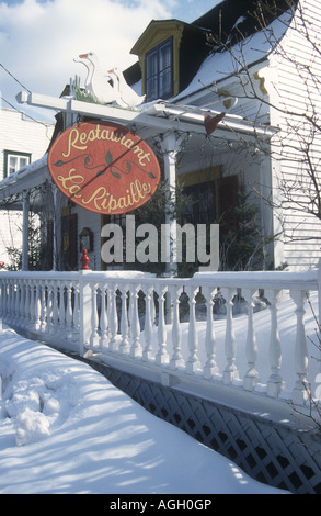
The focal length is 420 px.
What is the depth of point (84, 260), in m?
4.891
